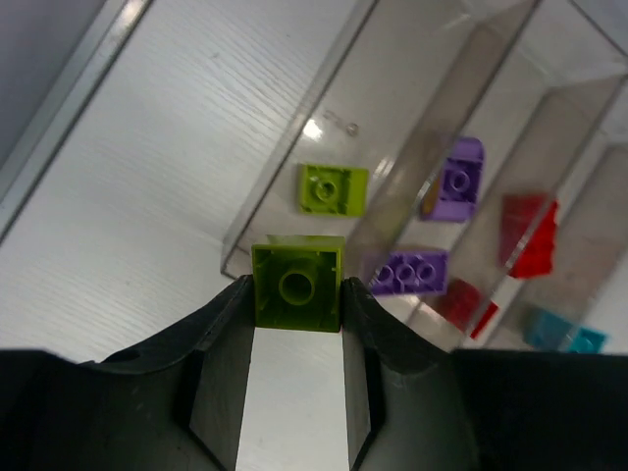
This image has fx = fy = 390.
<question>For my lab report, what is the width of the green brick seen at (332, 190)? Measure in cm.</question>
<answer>3.0 cm</answer>
